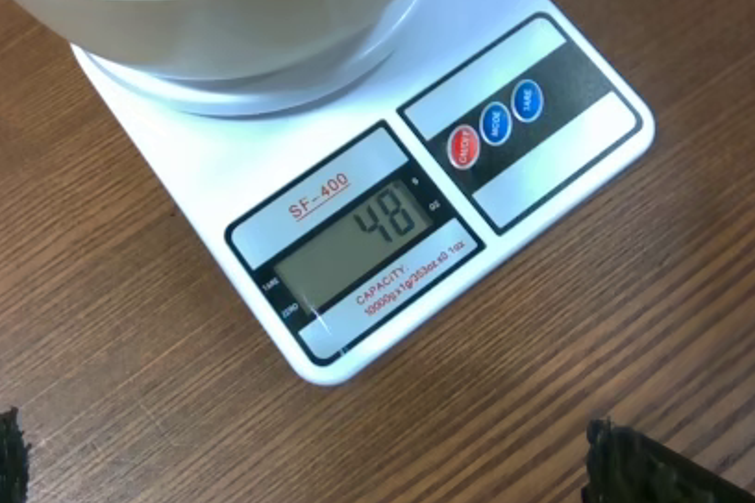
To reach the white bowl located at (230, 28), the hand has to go left.
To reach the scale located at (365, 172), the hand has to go right.
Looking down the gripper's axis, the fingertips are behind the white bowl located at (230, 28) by 8 centimeters.
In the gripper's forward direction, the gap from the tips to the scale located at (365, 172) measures 12 centimeters.
